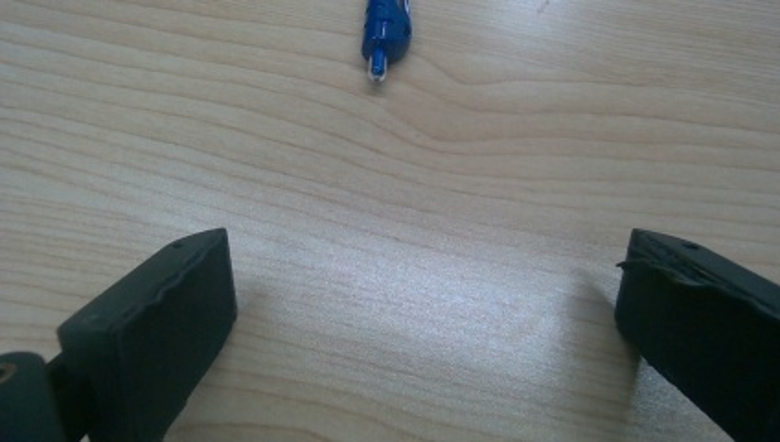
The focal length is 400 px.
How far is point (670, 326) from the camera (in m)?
0.073
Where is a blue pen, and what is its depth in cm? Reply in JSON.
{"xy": [389, 23], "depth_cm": 13.1}
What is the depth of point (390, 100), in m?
0.129
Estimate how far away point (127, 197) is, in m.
0.113
